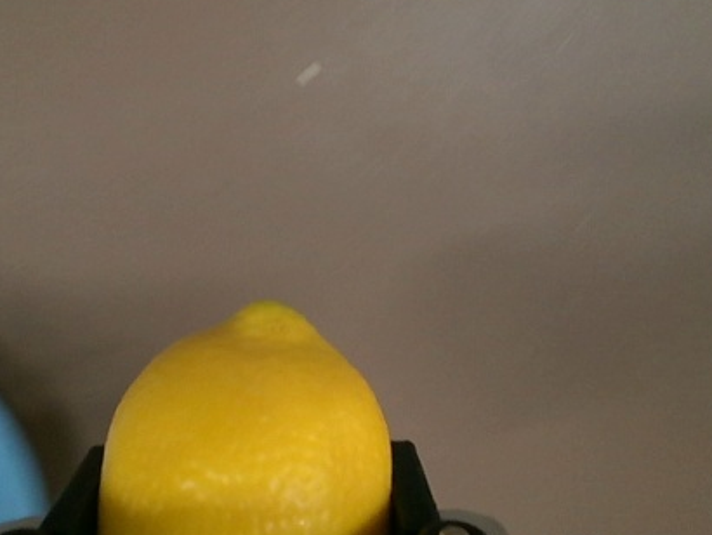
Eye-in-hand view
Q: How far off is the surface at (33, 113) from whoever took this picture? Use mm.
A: around 286 millimetres
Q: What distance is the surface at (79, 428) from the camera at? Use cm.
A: around 30.7 centimetres
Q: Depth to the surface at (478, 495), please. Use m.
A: around 0.333 metres
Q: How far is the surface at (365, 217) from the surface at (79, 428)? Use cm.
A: around 16.5 centimetres
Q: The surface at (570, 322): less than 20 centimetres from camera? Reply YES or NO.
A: NO
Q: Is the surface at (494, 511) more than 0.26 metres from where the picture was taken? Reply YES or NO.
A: YES
